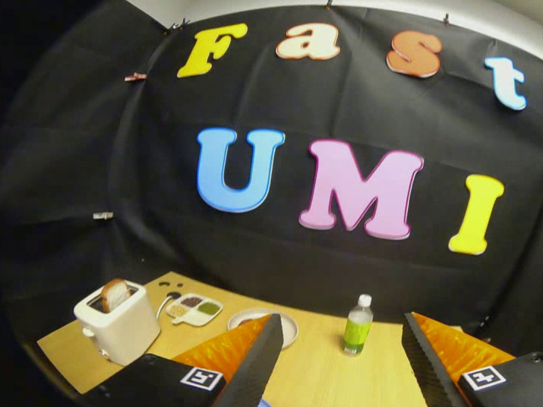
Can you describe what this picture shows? A two-fingered gripper with orange and black jaws reaches over a wooden table holding a toaster, dishes and a bottle, in front of a black curtain with colorful letters spelling "Fast UMI".
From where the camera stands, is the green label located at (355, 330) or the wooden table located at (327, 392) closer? wooden table
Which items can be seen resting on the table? A white toaster with bread in it, a divided dish, a round plate and a small bottle are on the table.
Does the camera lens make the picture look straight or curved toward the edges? Curved, like a wide-angle lens
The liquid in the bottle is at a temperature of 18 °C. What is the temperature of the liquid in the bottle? 18 °C
